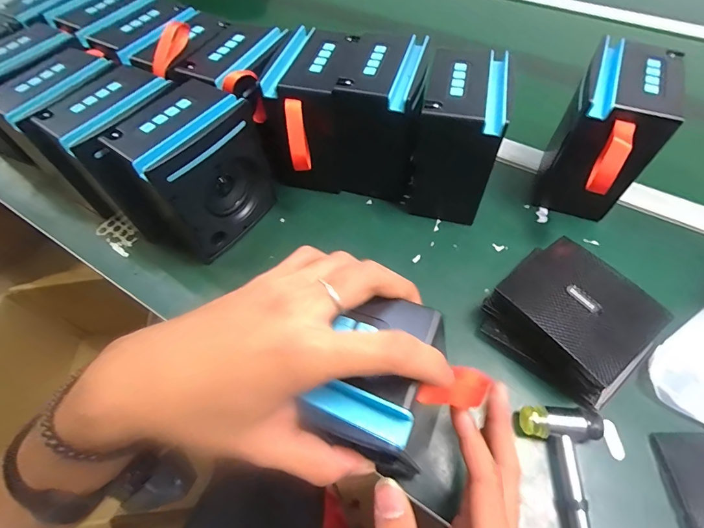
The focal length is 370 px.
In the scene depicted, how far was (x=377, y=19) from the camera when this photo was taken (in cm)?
170.7

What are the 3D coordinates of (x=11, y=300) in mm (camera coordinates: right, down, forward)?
(-901, 97, 989)

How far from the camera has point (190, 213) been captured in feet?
1.253

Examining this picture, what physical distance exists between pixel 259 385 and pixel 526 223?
14.82 inches

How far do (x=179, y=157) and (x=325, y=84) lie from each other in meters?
0.155

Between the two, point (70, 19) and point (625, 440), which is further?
point (70, 19)

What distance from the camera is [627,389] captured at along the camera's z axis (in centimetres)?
32.8

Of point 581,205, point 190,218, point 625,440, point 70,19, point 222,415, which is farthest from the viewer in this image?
point 70,19

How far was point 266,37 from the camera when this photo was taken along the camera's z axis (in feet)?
1.345

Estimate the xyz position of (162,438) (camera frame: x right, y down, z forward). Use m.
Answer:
(-0.088, 0.081, 0.174)

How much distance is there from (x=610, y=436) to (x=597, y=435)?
25 millimetres

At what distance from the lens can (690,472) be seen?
29.0cm

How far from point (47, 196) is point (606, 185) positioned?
2.250 feet

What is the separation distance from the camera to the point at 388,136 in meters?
0.428

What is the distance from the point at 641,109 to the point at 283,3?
57.25 inches

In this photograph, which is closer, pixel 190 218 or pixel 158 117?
pixel 158 117

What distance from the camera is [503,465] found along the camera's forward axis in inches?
9.36

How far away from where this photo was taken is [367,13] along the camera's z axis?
1.686 metres

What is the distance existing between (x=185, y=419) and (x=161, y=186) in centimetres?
22.9

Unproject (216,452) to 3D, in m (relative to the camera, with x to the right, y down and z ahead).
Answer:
(-0.065, 0.090, 0.179)

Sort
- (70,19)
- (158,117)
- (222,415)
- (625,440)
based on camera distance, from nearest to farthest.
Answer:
1. (222,415)
2. (625,440)
3. (158,117)
4. (70,19)

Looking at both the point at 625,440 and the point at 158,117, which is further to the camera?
the point at 158,117

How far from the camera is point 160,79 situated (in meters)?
0.375
